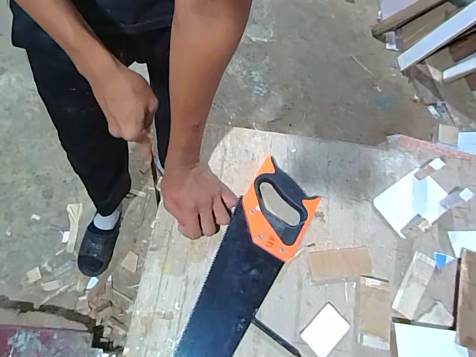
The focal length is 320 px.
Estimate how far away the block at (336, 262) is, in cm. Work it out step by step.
Edge pixels: (309, 267), (371, 262)
Physical span ≈ 9.9 cm
Apparent span = √((371 − 309)² + (267 − 262)²) = 62 px
Depth = focal length × physical span / apparent span = 320 × 9.9 / 62 = 51.1 cm
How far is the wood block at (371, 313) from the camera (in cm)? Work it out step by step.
Edge pixels: (373, 278), (373, 348)
Physical span ≈ 10.4 cm
Apparent span = 348 − 278 = 70 px
Depth = focal length × physical span / apparent span = 320 × 10.4 / 70 = 47.5 cm
